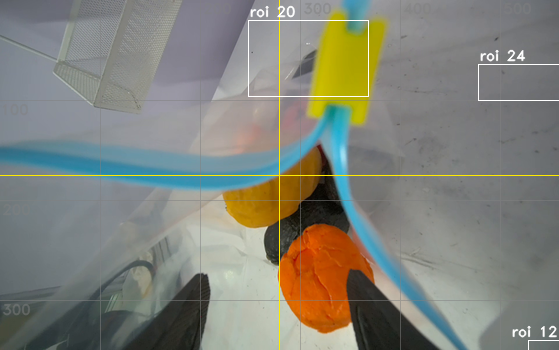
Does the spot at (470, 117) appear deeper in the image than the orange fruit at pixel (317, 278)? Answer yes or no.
yes
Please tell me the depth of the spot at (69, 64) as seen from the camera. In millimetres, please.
310 millimeters
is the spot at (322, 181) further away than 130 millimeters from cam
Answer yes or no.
yes
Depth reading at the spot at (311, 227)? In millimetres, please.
149 millimeters
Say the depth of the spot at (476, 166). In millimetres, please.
148 millimeters
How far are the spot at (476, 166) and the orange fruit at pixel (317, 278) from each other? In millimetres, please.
144 millimeters
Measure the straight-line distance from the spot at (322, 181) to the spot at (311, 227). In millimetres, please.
44 millimeters
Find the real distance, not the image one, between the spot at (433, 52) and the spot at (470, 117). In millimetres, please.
68 millimeters
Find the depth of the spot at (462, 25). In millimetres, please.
170 millimeters
